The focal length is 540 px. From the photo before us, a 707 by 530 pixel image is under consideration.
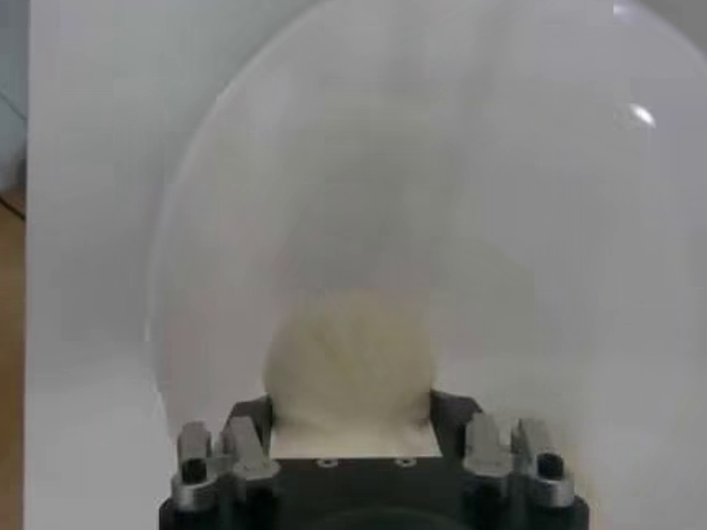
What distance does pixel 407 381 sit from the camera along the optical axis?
22.7 cm

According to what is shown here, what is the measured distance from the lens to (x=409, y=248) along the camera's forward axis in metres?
0.259

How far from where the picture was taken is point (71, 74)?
0.236 meters

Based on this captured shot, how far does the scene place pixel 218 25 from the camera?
0.805 feet

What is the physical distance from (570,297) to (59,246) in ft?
0.801

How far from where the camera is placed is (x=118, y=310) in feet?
0.795

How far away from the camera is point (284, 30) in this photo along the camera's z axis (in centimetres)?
24.7

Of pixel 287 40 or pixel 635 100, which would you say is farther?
pixel 635 100

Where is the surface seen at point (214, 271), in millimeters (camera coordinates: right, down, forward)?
(-63, 3, 241)

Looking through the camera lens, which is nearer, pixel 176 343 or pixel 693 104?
pixel 176 343

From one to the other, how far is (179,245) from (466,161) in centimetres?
13.8

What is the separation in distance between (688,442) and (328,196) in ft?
0.752

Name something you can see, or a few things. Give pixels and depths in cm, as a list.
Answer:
- plate (570, 219): 27.1 cm
- baozi (350, 366): 22.5 cm

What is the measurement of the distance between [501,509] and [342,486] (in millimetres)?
44

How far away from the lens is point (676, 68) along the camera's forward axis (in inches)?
10.34

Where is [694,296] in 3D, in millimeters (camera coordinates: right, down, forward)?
(174, 16, 282)

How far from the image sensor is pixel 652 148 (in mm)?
272
